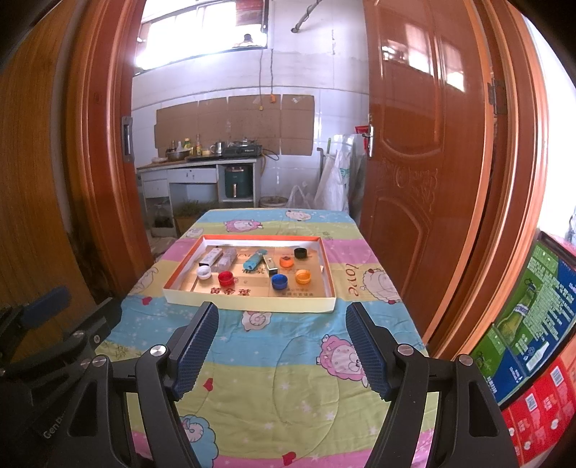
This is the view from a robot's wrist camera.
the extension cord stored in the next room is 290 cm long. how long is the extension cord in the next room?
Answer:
the extension cord is 290 cm long.
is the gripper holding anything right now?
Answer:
nothing, it's open and empty
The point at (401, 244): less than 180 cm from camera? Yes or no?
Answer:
Yes.
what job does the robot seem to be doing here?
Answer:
it looks like it's getting ready to pick up or sort small items in a shallow tray.
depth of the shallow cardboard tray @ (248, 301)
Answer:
Roughly 34.3 cm.
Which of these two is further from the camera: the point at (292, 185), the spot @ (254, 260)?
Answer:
The point at (292, 185).
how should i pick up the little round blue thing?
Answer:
pinch it gently by its sides
